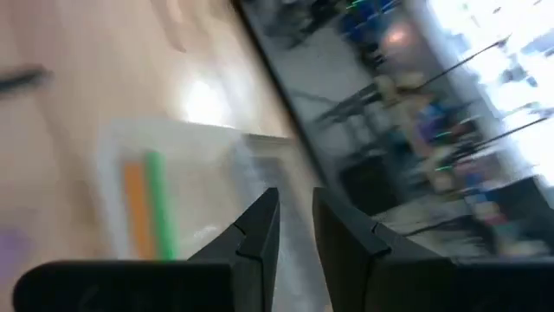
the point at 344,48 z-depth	3.439 meters
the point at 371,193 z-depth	2.552 meters
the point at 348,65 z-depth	3.420 meters
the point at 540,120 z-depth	2.682 meters
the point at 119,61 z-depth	0.266 meters
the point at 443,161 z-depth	2.874 meters
